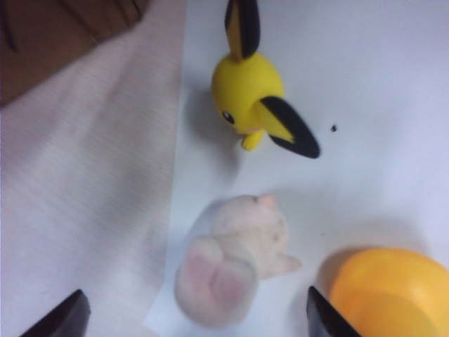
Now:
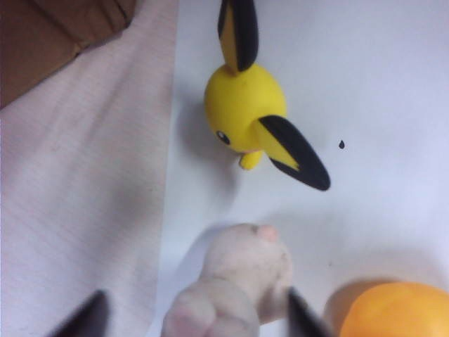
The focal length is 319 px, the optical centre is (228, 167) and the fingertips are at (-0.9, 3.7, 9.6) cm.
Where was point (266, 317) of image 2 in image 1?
[265, 273]
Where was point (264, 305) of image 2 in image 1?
[264, 263]
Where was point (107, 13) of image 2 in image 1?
[122, 8]
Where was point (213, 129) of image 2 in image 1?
[220, 110]
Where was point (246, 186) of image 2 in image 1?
[248, 165]
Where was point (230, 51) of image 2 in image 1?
[235, 40]
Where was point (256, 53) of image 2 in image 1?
[258, 42]
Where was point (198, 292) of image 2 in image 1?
[209, 238]
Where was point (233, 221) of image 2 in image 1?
[236, 195]
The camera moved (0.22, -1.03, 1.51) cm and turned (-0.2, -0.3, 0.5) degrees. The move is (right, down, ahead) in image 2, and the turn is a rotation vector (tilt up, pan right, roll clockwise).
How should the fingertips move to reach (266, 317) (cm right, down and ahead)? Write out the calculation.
Same point in image 1: (265, 273)
Lens distortion: small
Without the rotation = (265, 273) rotated by (0.2, 0.3, -0.5) degrees = (268, 271)
Disparity in y = 271 - 317 = -46 px
Pixels from centre = 271 - 167 = 104 px
Depth = (focal length × move down - pixels from centre × move ahead) / disparity = (319 × (-1.03) - 104 × 1.51) / (-46) = (-328.57 - 157.04) / (-46) = -485.61 / (-46) = 10.6 cm
Right of the camera = (x - centre x) × depth / focal length = (266 - 228) × 10.6 / 319 = 1.3 cm
Down from the camera = (y - centre y) × depth / focal length = (317 - 167) × 10.6 / 319 = 5.0 cm
Offset = (right, down, depth) - fingertips = (1.3, 5.0, 10.6) - (-0.9, 3.7, 9.6) = (2.2, 1.3, 1.0) cm
Would closing now pinch that exact spot? maybe
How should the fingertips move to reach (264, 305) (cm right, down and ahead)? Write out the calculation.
Same point in image 1: (264, 263)
Lens distortion: small
Without the rotation = (264, 263) rotated by (0.2, 0.3, -0.5) degrees = (266, 262)
Disparity in y = 262 - 305 = -43 px
Pixels from centre = 262 - 167 = 95 px
Depth = (focal length × move down - pixels from centre × move ahead) / disparity = (319 × (-1.03) - 95 × 1.51) / (-43) = (-328.57 - 143.45) / (-43) = -472.02 / (-43) = 11.0 cm
Right of the camera = (x - centre x) × depth / focal length = (264 - 228) × 11.0 / 319 = 1.2 cm
Down from the camera = (y - centre y) × depth / focal length = (305 - 167) × 11.0 / 319 = 4.8 cm
Offset = (right, down, depth) - fingertips = (1.2, 4.8, 11.0) - (-0.9, 3.7, 9.6) = (2.1, 1.1, 1.4) cm
Would closing now pinch that exact spot? maybe
